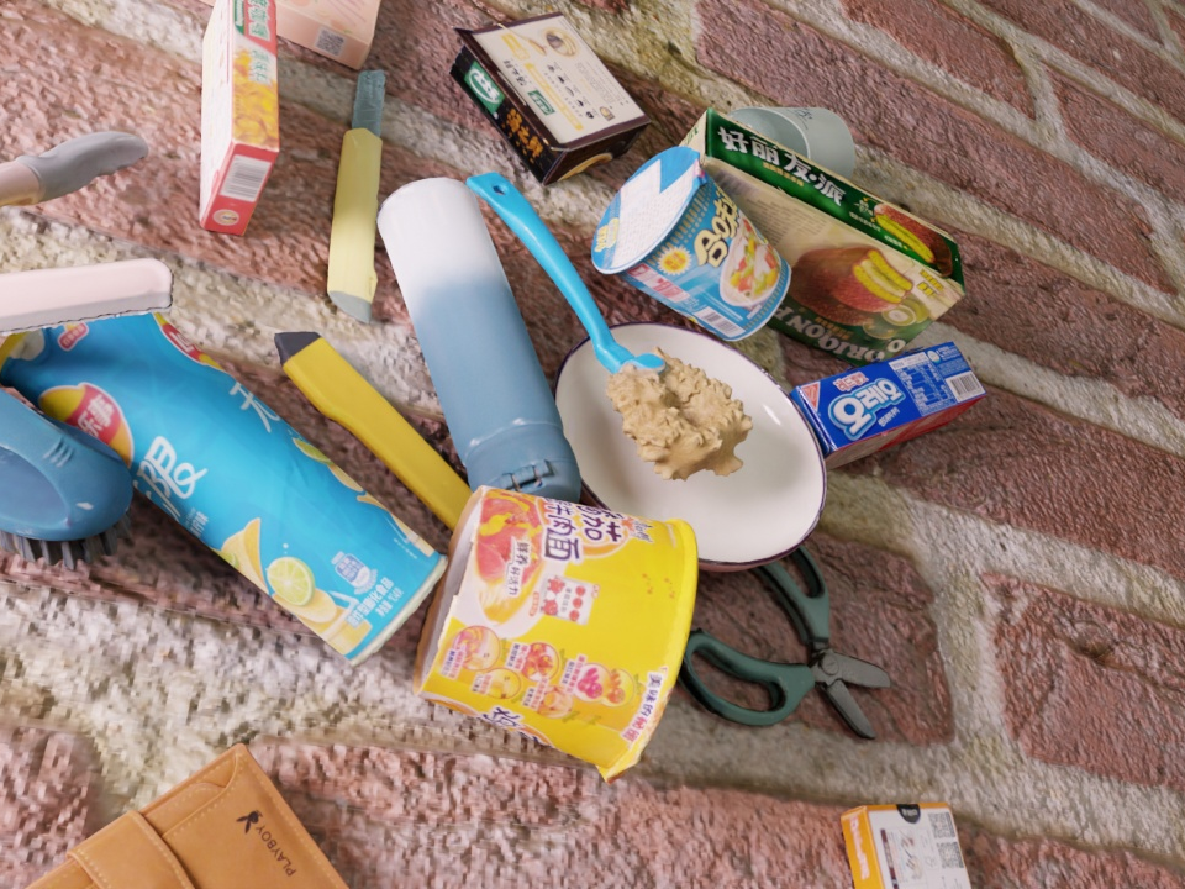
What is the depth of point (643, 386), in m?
0.678
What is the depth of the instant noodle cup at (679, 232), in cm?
75.7
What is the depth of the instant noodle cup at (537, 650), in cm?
57.3
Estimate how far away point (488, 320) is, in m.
0.632
